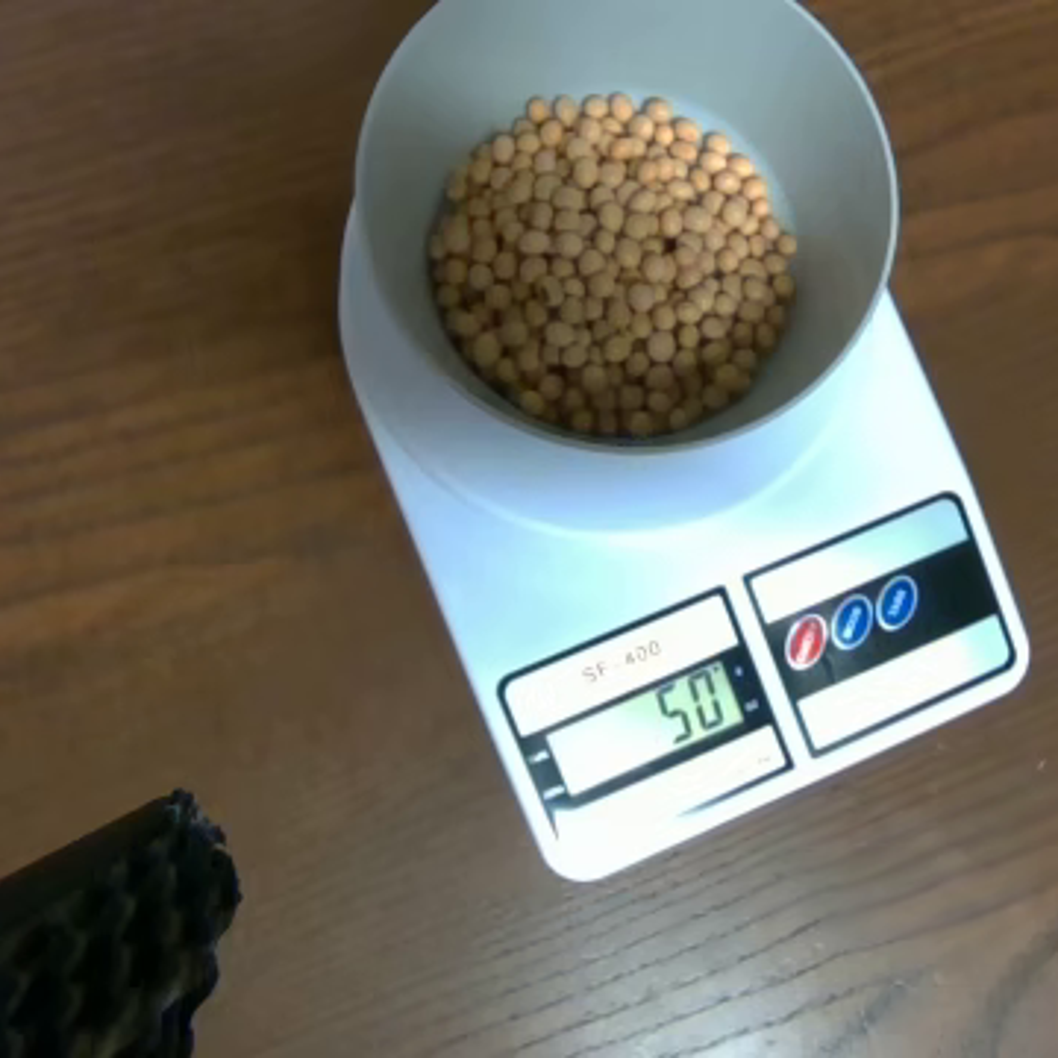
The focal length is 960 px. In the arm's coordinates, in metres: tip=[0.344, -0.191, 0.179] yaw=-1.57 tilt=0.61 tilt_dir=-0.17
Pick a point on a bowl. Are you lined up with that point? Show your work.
Bowl: pixel (745, 60)
Where the gripper would land if it went straight down: (586, 743)
Error right in the picture ~ 0.032 m
Error up in the picture ~ 0.168 m
Picture right, in the arm's axes = (cos(yaw), sin(yaw)) = (cos(-1.57), sin(-1.57)) = (0.001, -1.000)
Picture up, in the arm's axes = (-sin(yaw), cos(yaw)) = (1.000, 0.001)
Move = error right * picture right + error up * picture up = 0.032 * (0.001, -1.000) + 0.168 * (1.000, 0.001) = (0.168, -0.032) m
Target = tip + move = (0.344, -0.191) + (0.168, -0.032) = (0.512, -0.223) m
Distance to move = sqrt(0.168**2 + (-0.032)**2) = 0.171 m
Lined up (within 0.02 m)? 0.171 >= 0.02, so no
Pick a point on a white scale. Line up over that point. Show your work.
White scale: pixel (730, 612)
Where the gripper would land if it went straight down: (586, 743)
Error right in the picture ~ 0.038 m
Error up in the picture ~ 0.036 m
Picture right, in the arm's axes = (cos(yaw), sin(yaw)) = (cos(-1.57), sin(-1.57)) = (0.001, -1.000)
Picture up, in the arm's axes = (-sin(yaw), cos(yaw)) = (1.000, 0.001)
Move = error right * picture right + error up * picture up = 0.038 * (0.001, -1.000) + 0.036 * (1.000, 0.001) = (0.036, -0.038) m
Target = tip + move = (0.344, -0.191) + (0.036, -0.038) = (0.380, -0.229) m
Distance to move = sqrt(0.036**2 + (-0.038)**2) = 0.052 m
Lined up already (within 0.02 m)? 0.052 >= 0.02, so no
